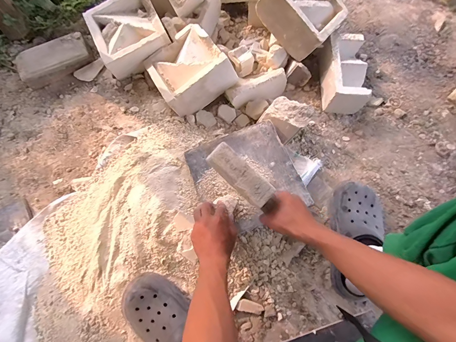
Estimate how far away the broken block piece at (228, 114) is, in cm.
76.9
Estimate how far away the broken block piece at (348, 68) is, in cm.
77.3
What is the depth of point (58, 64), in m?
0.801
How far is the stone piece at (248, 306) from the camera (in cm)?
62.1
